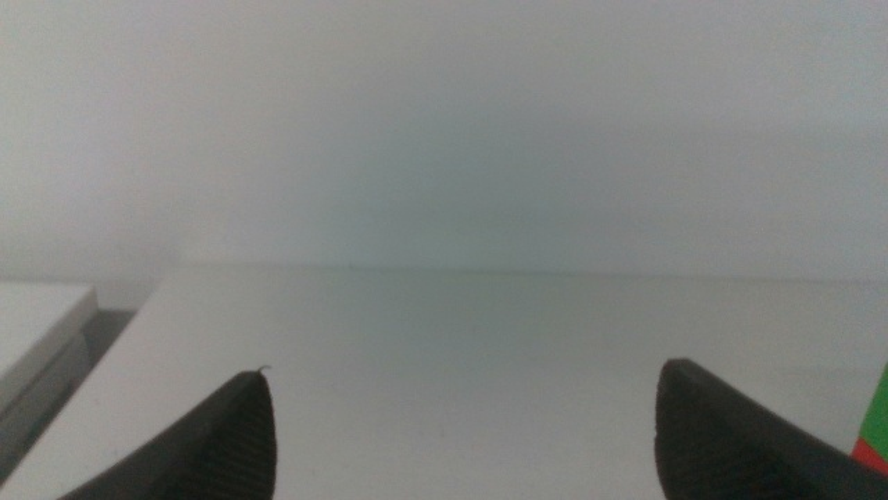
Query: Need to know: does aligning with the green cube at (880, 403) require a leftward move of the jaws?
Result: Nope.
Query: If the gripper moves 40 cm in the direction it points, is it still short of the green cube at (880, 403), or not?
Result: Nope.
